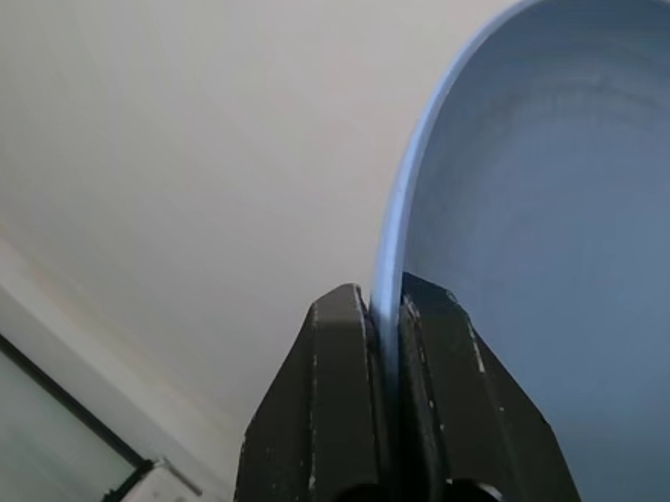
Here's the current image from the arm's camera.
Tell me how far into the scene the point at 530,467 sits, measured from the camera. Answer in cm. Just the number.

6.3

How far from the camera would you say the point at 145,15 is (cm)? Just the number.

81.6

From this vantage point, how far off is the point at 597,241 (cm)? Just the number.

14.6

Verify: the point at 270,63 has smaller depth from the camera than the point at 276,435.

No

